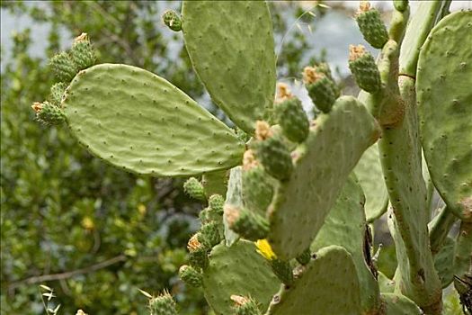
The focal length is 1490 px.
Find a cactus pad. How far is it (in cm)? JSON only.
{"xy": [449, 110], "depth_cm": 251.5}
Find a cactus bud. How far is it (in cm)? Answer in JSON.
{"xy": [291, 116], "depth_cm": 194.3}
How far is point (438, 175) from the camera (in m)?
2.533
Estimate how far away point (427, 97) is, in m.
2.493
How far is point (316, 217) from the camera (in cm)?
204.7
